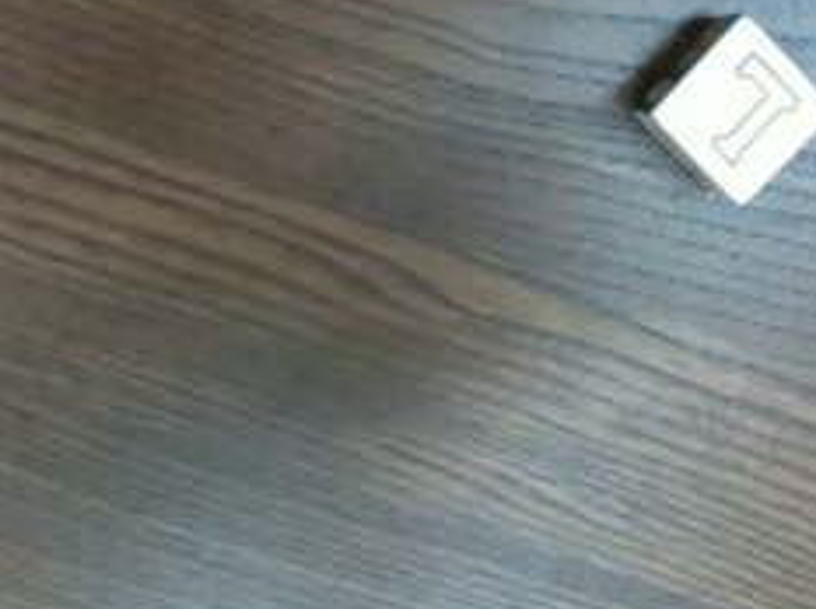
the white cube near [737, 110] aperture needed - 3.1 cm
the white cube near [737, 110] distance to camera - 25.3 cm
